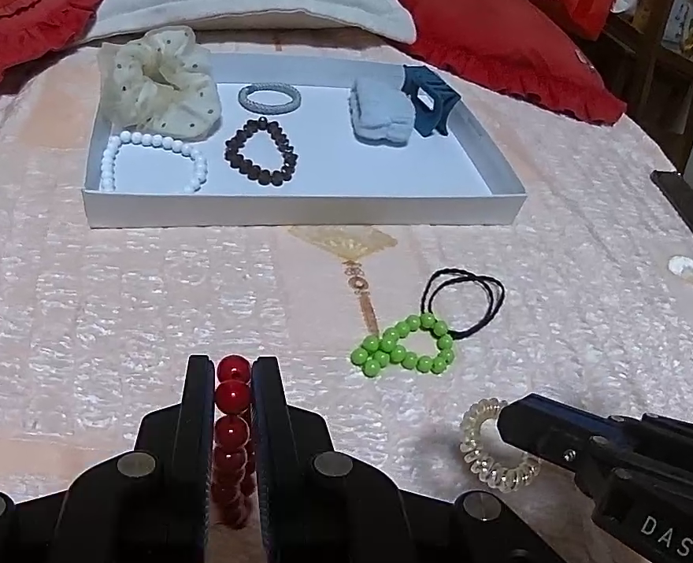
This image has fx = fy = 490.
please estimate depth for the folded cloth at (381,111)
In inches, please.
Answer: The folded cloth at (381,111) sits about 15.7 in away.
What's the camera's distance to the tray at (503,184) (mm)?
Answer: Roughly 404 mm.
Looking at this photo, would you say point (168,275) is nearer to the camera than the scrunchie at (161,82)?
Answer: yes
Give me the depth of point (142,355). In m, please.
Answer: 0.245 m from the camera.
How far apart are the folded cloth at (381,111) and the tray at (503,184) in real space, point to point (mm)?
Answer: Looks like 123 mm.
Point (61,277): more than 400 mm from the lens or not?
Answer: no
